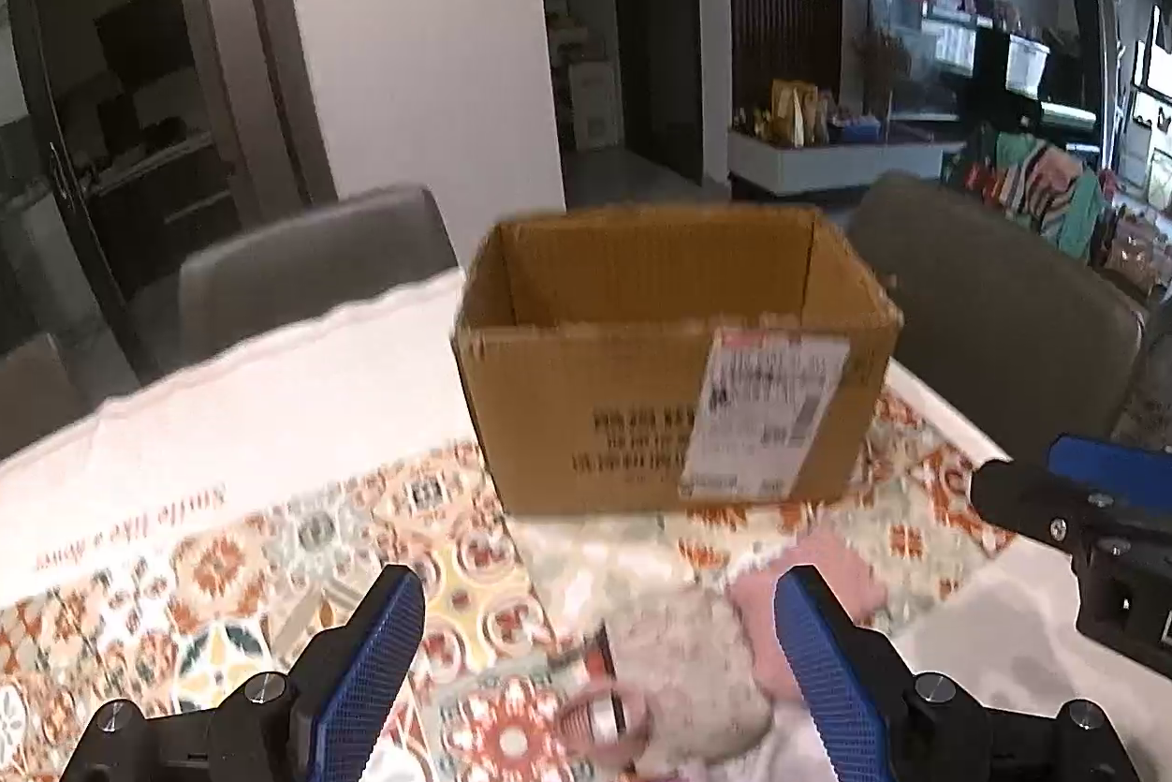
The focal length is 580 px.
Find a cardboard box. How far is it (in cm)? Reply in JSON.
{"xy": [613, 380], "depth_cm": 28.8}
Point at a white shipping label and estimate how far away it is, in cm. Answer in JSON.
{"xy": [769, 384], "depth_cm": 28.9}
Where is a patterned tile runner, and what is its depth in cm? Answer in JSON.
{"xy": [249, 604], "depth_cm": 33.0}
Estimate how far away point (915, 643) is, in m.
0.281
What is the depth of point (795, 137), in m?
2.050
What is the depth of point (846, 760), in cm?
7.3
